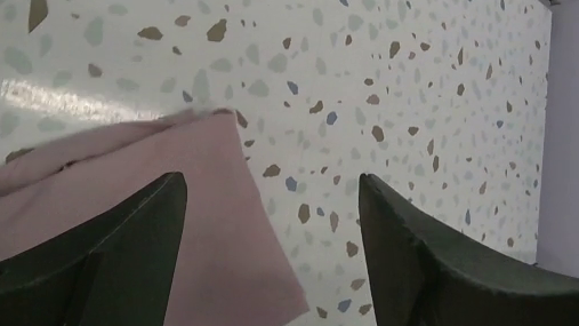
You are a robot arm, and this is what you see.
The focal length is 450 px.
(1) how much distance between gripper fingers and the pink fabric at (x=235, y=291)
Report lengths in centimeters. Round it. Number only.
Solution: 27
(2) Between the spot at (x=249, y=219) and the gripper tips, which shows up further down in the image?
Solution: the spot at (x=249, y=219)
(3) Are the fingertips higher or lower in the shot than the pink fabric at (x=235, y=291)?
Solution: higher
